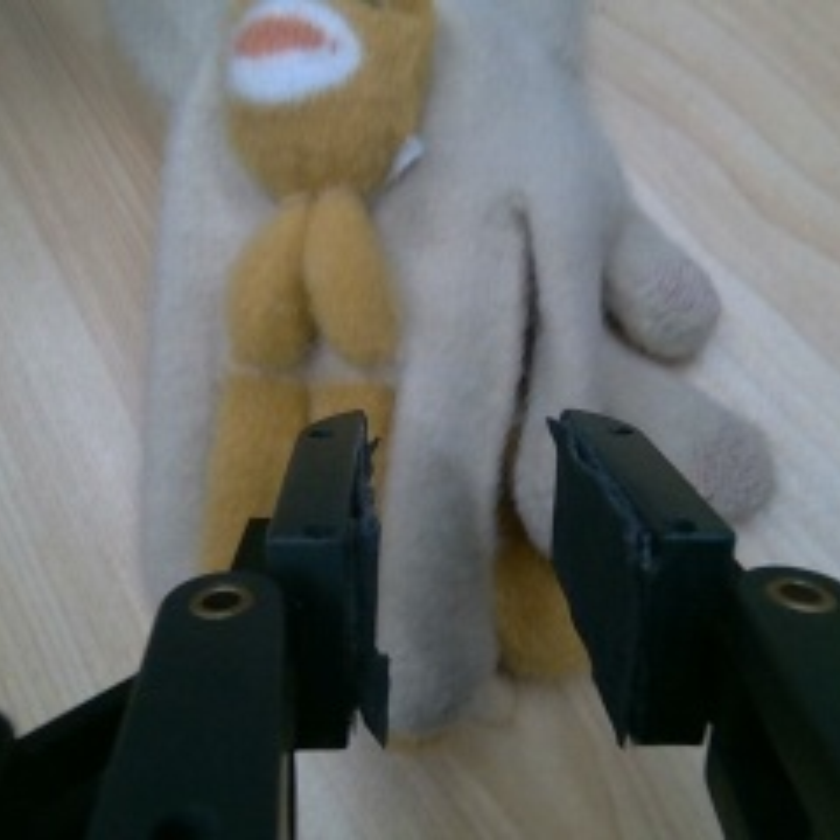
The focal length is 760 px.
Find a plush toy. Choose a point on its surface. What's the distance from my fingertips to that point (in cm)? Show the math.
Where the fingertips would meet: at (457, 478), depth ≈ 11.2 cm
Plush toy: at (421, 271), depth ≈ 13.8 cm
Ahead = object depth − fingertip depth = 13.8 − 11.2 = 2.6 cm
Right of the fingertips ≈ -0.4 cm
Down from the fingertips ≈ -3.6 cm
Straight-line distance = √(ahead² + right² + down²) = √(2.6² + (-0.4)² + (-3.6)²) = 4.5 cm
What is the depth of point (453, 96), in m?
0.14
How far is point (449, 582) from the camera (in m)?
0.12
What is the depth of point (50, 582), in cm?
16.0
